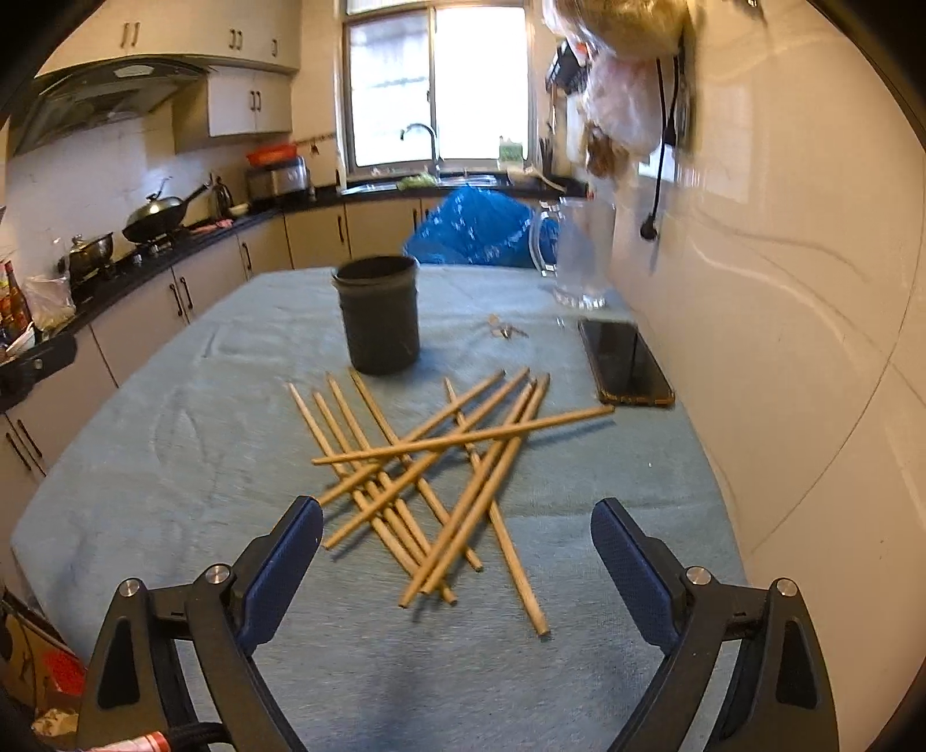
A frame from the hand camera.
Compared to 98 millimeters, is the matt plastic holder wider? Reply YES or NO.
NO
